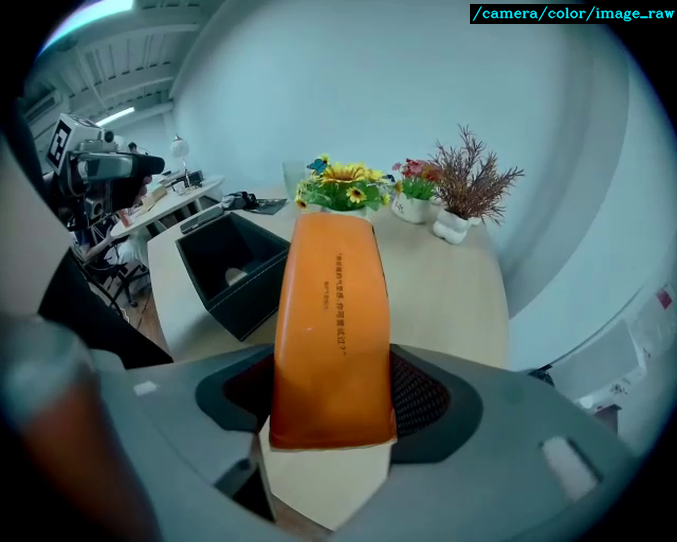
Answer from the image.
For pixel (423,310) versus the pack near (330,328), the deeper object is pixel (423,310).
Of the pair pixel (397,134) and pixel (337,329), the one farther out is pixel (397,134).
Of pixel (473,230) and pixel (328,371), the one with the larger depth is pixel (473,230).
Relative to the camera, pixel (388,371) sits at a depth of 3 in.
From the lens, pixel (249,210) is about 20 in away.
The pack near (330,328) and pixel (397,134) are 36 in apart.
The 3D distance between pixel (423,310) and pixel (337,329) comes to 9 in.
